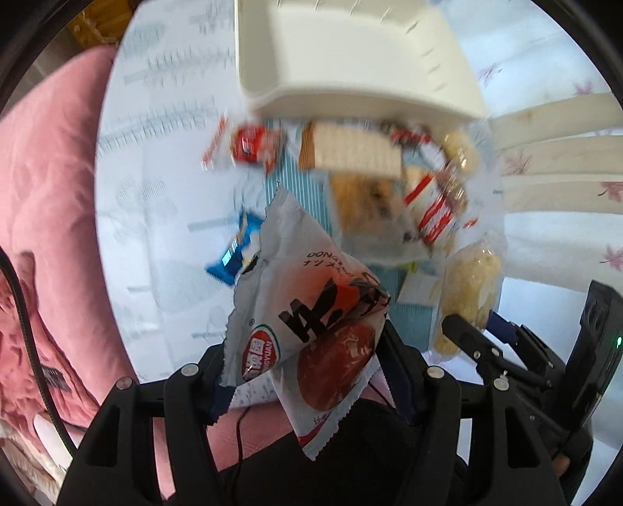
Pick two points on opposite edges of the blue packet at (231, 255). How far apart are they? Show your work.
Actual size: about 7.7 cm
Opposite edges: (218, 279), (255, 215)
Apparent size = sqrt((255 - 218)^2 + (279 - 215)^2) = 74 px
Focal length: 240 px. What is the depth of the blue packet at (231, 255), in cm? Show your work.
Distance from the camera = focal length * actual size / apparent size = 240 * 7.7 / 74 = 25.0 cm
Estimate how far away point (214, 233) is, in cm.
23.9
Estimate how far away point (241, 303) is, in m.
0.080
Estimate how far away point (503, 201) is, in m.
0.357
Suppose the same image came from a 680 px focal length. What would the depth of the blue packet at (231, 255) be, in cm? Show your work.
Distance from the camera = focal length * actual size / apparent size = 680 * 7.7 / 74 = 70.8 cm
